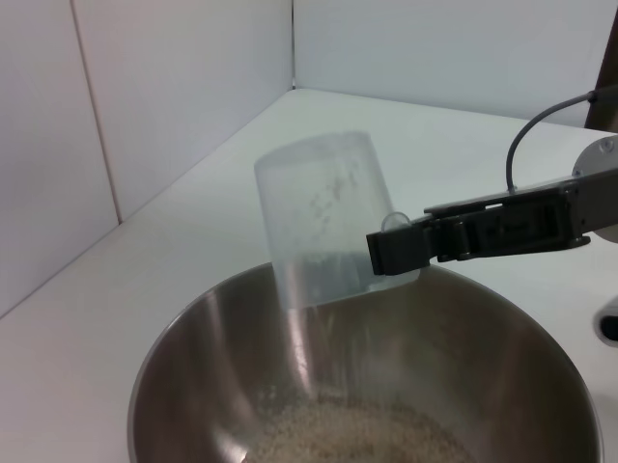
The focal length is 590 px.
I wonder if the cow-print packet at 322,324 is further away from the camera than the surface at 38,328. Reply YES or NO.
I don't see the cow-print packet anywhere in the frame.
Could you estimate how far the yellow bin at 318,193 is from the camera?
I can't see the yellow bin here.
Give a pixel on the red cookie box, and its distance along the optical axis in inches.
I can't see the red cookie box here.
